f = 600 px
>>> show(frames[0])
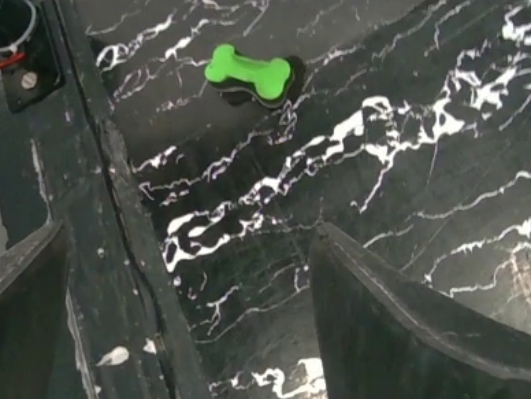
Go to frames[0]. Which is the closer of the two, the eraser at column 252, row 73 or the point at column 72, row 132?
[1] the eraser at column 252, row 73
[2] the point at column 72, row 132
1
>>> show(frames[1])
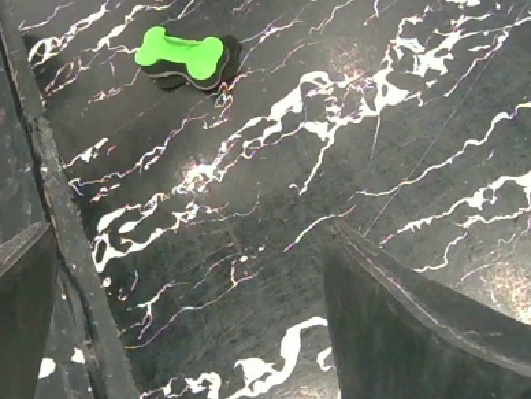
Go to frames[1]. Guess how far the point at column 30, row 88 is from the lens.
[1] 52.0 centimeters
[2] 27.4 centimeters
1
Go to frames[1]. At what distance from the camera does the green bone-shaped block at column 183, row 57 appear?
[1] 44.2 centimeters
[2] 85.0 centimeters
1
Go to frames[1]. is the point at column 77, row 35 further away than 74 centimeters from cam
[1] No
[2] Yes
1
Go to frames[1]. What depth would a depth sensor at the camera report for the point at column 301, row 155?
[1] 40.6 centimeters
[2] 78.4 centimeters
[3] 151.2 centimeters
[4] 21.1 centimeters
1
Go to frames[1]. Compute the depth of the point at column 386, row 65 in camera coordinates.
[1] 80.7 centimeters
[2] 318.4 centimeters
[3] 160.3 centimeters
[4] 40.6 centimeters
4
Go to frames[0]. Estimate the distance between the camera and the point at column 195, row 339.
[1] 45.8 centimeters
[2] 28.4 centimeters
1
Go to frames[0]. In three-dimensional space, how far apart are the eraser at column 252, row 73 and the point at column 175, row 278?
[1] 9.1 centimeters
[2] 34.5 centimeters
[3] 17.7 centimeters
3
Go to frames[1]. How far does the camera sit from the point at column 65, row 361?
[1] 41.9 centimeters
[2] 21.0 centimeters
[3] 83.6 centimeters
1
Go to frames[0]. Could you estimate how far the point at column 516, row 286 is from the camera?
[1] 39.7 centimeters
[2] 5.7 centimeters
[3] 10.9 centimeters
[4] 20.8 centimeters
1
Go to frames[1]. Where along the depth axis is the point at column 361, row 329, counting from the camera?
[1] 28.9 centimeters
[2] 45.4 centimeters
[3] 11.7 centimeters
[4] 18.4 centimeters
3
